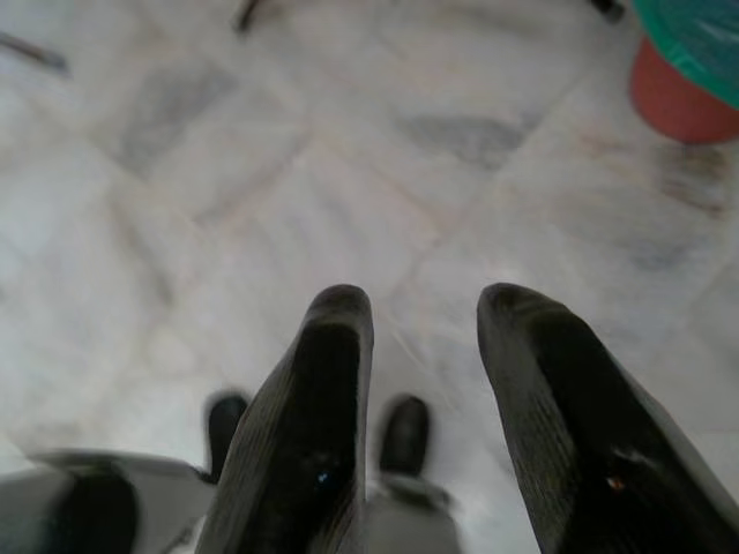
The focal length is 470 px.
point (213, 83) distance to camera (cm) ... 84
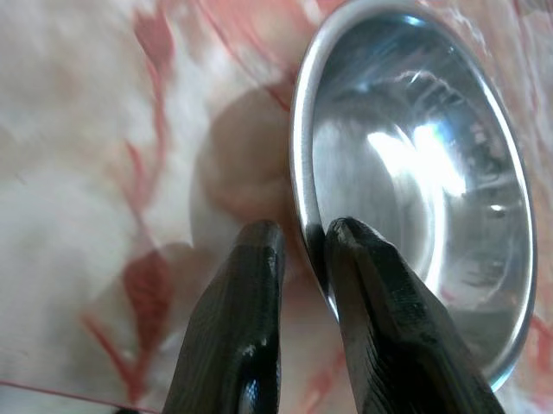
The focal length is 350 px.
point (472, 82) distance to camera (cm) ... 18
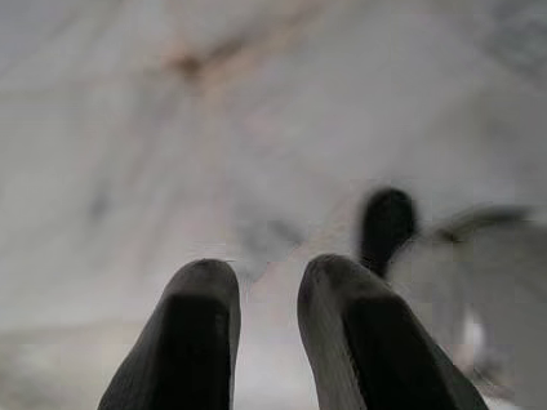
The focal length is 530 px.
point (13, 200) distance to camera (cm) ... 75
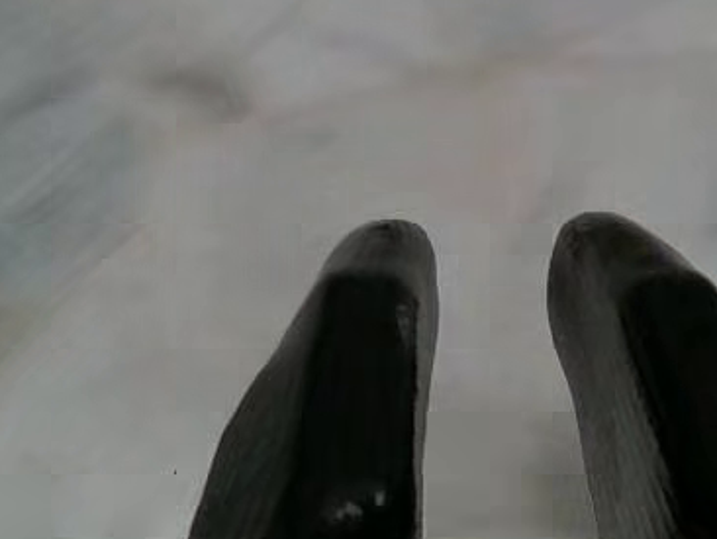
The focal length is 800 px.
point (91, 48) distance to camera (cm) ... 83
